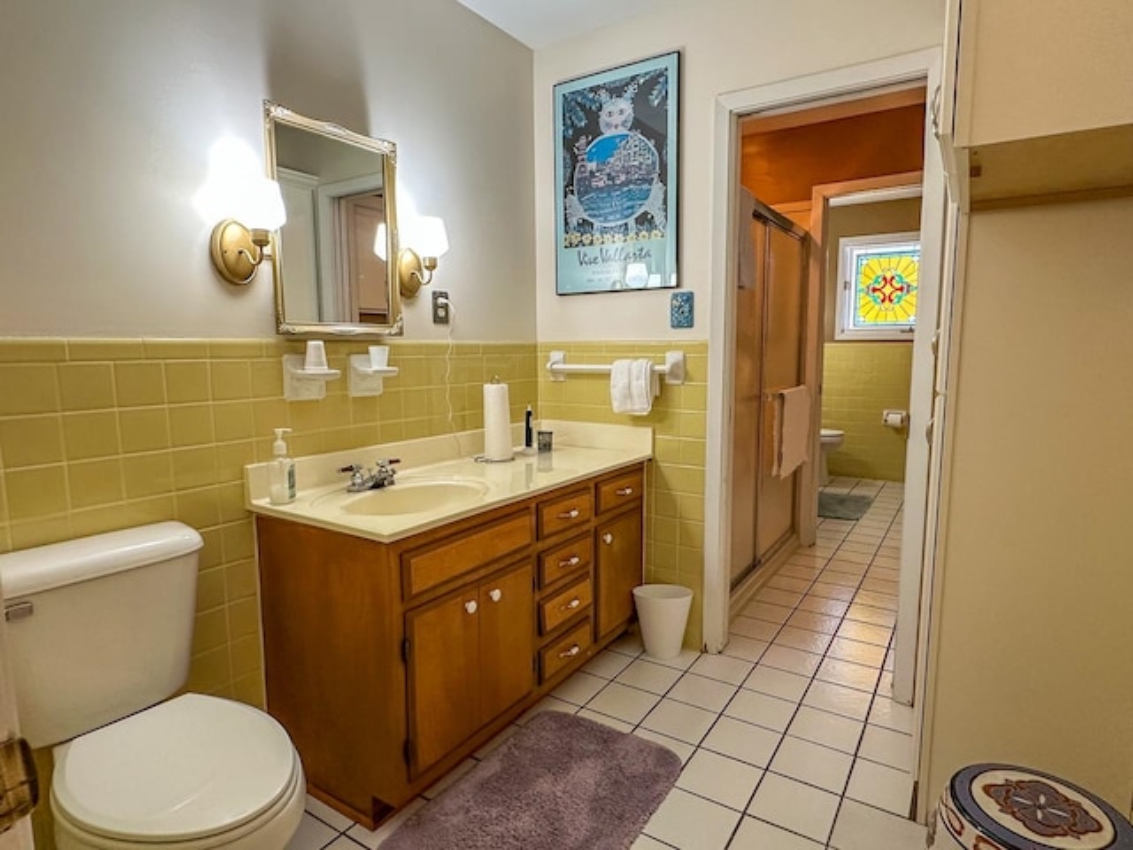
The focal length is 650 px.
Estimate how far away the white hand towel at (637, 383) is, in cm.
256.4
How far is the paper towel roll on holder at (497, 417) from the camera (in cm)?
243.2
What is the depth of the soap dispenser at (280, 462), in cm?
181.3
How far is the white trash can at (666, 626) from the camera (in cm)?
254.1
